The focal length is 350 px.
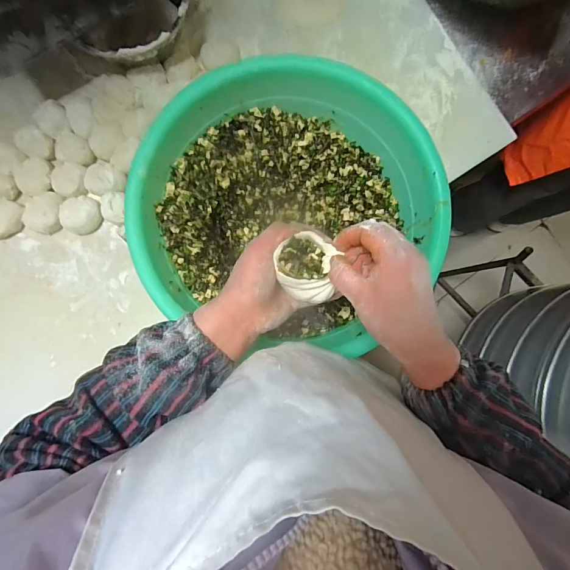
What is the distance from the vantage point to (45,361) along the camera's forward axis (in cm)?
52.5

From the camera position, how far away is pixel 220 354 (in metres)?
0.316

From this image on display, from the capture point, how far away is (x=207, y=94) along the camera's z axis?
1.410ft

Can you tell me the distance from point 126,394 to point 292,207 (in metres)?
0.352

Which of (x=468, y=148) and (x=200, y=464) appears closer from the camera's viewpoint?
(x=200, y=464)

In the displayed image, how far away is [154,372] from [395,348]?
0.637ft

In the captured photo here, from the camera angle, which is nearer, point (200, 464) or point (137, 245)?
point (200, 464)

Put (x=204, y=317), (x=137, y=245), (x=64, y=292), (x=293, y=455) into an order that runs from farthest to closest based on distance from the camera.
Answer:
(x=64, y=292) > (x=137, y=245) > (x=204, y=317) > (x=293, y=455)

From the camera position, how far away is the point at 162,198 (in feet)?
1.465

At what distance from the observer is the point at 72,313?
0.534 metres

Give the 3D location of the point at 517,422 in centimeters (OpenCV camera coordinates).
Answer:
(17.4, 10.4, 26.5)

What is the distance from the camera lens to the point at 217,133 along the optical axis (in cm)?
46.8

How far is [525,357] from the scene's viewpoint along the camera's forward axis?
2.280 feet

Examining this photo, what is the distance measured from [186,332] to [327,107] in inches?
14.08

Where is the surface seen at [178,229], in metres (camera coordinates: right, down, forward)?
(-0.133, -0.069, 0.441)

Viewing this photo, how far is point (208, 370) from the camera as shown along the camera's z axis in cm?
31.1

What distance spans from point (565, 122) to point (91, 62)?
88.1cm

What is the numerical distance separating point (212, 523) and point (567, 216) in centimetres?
178.3

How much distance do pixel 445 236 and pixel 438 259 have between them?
0.095 feet

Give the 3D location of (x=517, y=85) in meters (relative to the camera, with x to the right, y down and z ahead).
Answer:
(0.402, -0.344, 0.609)

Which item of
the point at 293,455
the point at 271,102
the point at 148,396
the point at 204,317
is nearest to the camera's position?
the point at 293,455

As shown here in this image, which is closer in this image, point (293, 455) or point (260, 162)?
point (293, 455)

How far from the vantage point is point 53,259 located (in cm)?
53.9
